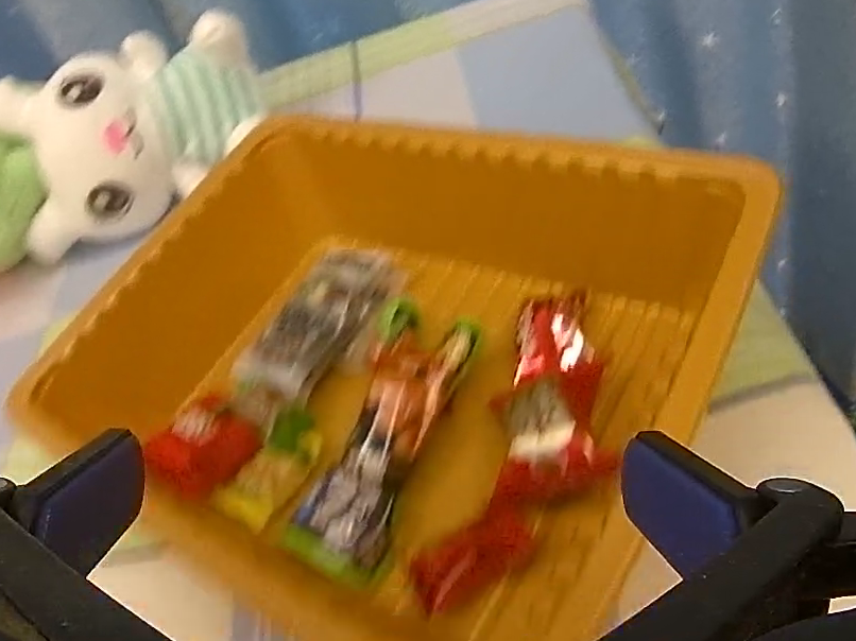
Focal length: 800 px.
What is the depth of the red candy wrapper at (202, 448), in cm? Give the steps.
True size ≈ 3.4 cm
Endpoints: (174, 420), (231, 477)
Apparent size = sqrt((231 - 174)^2 + (477 - 420)^2) = 81 px
Distance = focal length * true size / apparent size = 800 * 3.4 / 81 = 33.6 cm
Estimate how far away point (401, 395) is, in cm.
30.0
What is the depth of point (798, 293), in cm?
98.1
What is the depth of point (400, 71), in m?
0.557
